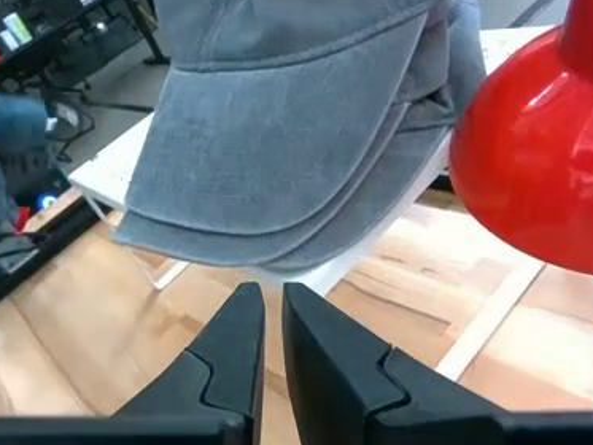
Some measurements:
Question: Is point (301, 23) more remote from the camera than point (561, 398)?
Answer: no

Question: If you stretched a string from point (388, 355) straight to point (549, 110), how long would it be?
Answer: around 16.7 cm

Question: Measure how much further back point (590, 398) is relative to point (549, 110).
Answer: around 10.7 cm

Question: what depth is point (242, 126) at
Answer: around 23.7 cm

Question: Identify the one closer to the camera: point (388, 355) or point (237, 293).
Answer: point (388, 355)

Question: What is the true 3D distance from point (590, 398) to point (237, 293)?
Answer: around 29.2 cm

